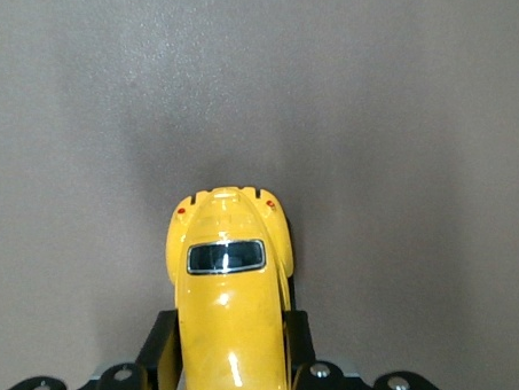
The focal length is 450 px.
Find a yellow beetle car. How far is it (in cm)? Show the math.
Location: (228, 242)
Endpoints: (179, 315), (282, 315)
Size in pixels = 282 − 179 = 103 px
True size ≈ 3.5 cm
Depth = focal length × true size / size in pixels = 450 × 3.5 / 103 = 15.3 cm
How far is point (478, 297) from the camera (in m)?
0.19
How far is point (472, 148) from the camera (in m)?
0.18
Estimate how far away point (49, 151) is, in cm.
17.7
